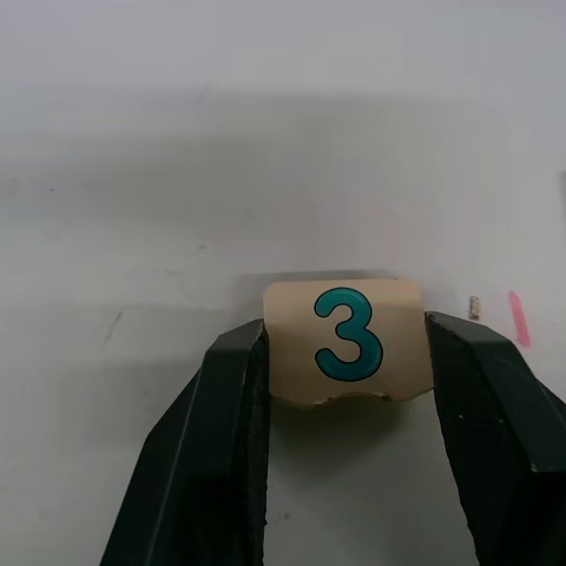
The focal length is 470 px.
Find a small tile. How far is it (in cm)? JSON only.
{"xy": [344, 341], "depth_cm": 9.7}
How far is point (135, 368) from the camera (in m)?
0.103
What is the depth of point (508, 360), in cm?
7.3
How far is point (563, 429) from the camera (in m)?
0.062
